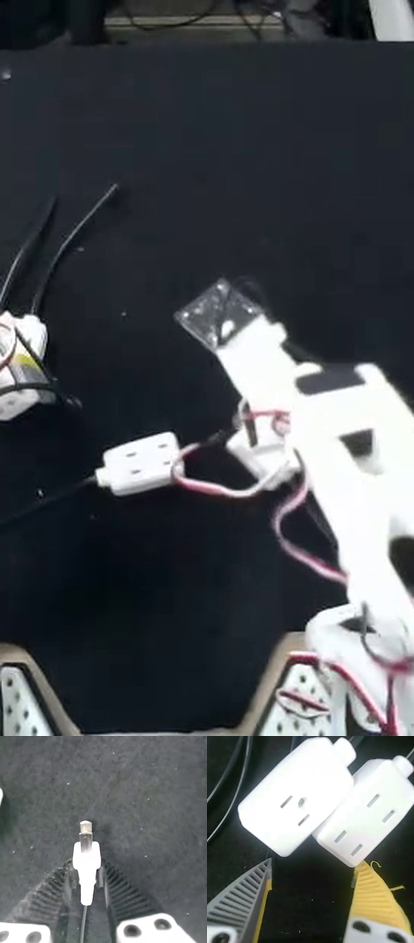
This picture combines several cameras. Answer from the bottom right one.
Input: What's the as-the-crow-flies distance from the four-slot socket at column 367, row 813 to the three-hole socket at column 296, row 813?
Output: 34 mm
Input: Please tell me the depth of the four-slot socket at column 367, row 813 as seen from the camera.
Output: 92 mm
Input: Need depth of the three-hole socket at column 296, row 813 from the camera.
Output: 88 mm
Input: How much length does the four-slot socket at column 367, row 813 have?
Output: 57 mm
